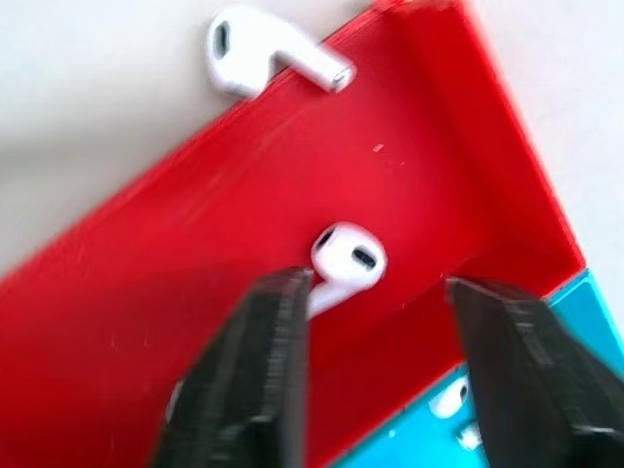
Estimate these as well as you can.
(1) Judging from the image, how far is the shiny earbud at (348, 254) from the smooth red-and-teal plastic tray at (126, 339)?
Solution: From the shiny earbud at (348, 254) to the smooth red-and-teal plastic tray at (126, 339) it is 0.059m.
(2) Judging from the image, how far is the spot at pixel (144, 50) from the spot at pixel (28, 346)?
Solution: From the spot at pixel (144, 50) to the spot at pixel (28, 346) it is 0.074m.
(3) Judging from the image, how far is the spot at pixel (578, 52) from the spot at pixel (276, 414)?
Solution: From the spot at pixel (578, 52) to the spot at pixel (276, 414) it is 0.128m.
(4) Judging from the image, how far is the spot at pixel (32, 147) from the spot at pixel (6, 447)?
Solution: From the spot at pixel (32, 147) to the spot at pixel (6, 447) it is 0.075m.
